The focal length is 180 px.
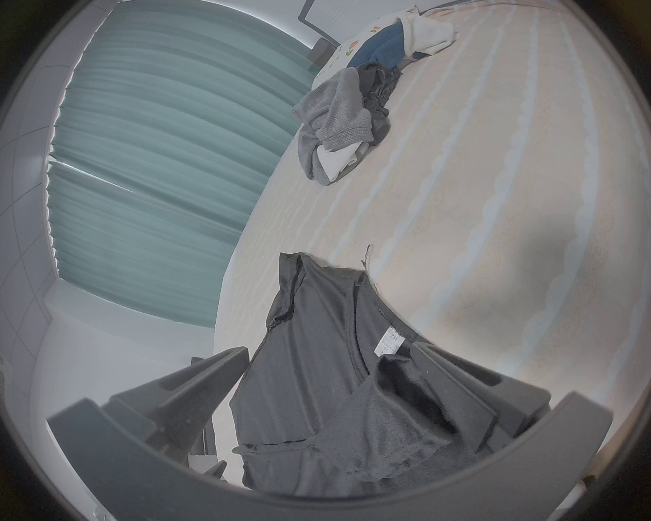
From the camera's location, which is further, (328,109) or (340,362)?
(328,109)

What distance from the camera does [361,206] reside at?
9.90 inches

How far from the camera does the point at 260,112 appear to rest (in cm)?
102.2

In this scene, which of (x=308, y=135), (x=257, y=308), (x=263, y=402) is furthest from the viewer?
(x=257, y=308)

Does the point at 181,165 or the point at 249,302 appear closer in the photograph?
the point at 249,302

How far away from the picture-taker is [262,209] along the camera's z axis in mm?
951

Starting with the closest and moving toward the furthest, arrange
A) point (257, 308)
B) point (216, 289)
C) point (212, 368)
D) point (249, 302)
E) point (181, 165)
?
point (212, 368) < point (257, 308) < point (249, 302) < point (181, 165) < point (216, 289)

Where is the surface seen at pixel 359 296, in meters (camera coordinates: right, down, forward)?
(0.040, 0.042, 0.199)

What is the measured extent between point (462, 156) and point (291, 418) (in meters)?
0.414

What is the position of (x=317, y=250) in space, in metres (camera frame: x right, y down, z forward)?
(-0.014, -0.017, 0.311)

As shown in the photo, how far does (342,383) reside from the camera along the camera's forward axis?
0.174 m

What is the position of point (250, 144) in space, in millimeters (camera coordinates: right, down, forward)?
(-576, -892, 1135)

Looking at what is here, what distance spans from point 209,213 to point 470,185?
5.543ft

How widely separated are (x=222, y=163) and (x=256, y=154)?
0.913 ft

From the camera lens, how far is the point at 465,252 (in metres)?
0.126

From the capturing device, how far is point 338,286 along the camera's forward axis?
21.8cm

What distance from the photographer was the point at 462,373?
0.050 m

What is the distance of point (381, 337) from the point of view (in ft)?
0.532

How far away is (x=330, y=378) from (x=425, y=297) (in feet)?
0.476

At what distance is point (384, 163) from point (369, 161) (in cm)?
4.1

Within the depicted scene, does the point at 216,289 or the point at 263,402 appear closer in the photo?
the point at 263,402

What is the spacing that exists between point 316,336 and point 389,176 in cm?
24.6

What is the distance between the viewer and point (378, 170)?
0.808 feet
